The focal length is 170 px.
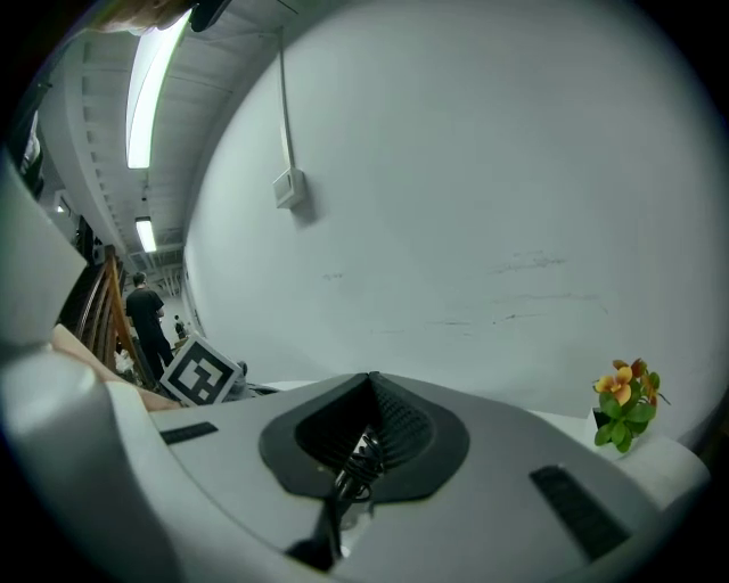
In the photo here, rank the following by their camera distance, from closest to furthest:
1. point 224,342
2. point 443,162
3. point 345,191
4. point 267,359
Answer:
point 443,162
point 345,191
point 267,359
point 224,342

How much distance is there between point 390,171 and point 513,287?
11.85 inches

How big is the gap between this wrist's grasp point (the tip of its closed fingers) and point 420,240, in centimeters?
25.7

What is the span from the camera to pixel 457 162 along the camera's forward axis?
0.755ft

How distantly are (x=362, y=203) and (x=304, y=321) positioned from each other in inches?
14.95

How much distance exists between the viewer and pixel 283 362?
670 millimetres

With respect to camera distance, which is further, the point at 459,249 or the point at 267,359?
the point at 267,359

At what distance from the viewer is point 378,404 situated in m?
0.091

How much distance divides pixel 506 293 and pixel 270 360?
92.0 centimetres

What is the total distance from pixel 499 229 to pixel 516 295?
11.0cm

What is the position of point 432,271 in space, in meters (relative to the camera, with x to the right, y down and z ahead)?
(0.118, -0.032, 0.296)

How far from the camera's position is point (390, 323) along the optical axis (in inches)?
14.23

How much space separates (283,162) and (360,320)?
52.7 centimetres

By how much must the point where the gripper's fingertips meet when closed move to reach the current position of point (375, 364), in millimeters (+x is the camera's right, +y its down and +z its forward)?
(29, 135, 300)

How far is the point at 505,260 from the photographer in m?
0.229

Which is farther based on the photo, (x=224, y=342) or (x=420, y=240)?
(x=224, y=342)

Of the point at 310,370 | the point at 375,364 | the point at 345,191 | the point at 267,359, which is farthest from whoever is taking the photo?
the point at 267,359

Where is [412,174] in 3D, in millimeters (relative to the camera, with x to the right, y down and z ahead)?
(84, -208, 273)

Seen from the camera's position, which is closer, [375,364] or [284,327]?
[375,364]

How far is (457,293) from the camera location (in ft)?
0.920

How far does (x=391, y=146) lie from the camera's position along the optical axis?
27.6cm

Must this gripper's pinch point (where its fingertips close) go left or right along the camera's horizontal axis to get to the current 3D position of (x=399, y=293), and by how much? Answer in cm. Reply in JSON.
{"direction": "right", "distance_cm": 7.2}

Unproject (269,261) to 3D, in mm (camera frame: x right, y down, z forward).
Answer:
(-341, -99, 556)

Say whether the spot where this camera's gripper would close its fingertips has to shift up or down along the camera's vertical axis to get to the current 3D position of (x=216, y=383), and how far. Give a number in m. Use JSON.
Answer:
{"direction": "down", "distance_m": 0.035}

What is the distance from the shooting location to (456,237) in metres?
0.263

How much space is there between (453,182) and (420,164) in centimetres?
6.9

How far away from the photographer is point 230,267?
0.780 m
